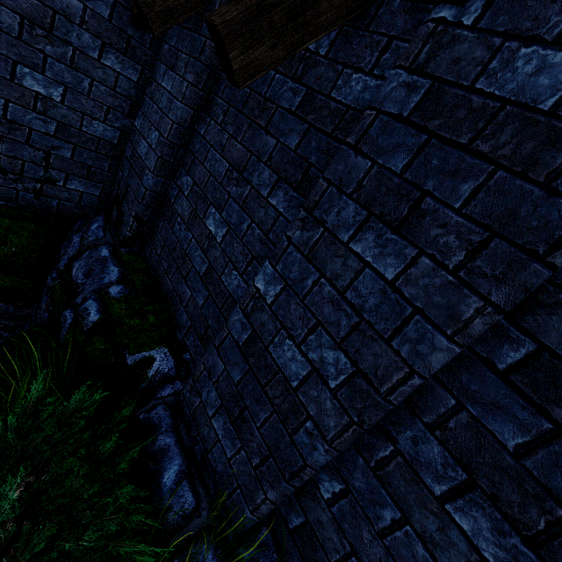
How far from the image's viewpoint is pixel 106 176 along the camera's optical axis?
3.70 metres

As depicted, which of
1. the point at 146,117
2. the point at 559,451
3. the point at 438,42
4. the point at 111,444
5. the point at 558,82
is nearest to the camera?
the point at 558,82

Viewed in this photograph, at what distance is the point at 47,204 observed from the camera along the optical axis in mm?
3541

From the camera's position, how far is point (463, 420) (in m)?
1.17

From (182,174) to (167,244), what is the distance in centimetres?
74

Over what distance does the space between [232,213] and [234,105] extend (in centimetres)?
95

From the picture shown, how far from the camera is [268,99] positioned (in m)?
2.12

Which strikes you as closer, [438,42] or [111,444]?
[438,42]

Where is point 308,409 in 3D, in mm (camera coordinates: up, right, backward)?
(-648, 139, -1416)

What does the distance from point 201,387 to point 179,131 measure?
7.84 feet

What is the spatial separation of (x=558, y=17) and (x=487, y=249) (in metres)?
0.77

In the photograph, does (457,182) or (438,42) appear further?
(438,42)

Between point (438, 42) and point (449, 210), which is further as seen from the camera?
point (438, 42)

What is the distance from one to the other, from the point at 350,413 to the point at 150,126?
10.9 feet

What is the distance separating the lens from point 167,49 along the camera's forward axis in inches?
113

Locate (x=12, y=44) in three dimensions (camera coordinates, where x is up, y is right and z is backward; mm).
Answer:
(2163, -2452, -2568)

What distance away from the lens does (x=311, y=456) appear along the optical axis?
1.38 metres

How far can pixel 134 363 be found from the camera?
239cm

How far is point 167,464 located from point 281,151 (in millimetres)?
2282

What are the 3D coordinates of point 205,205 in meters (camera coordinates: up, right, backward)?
(0.68, -0.68, -2.55)

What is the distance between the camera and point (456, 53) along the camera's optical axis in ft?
3.62

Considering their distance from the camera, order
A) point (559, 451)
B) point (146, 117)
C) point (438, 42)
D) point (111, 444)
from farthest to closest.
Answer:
point (146, 117) → point (111, 444) → point (438, 42) → point (559, 451)

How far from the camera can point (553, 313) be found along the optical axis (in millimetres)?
1019
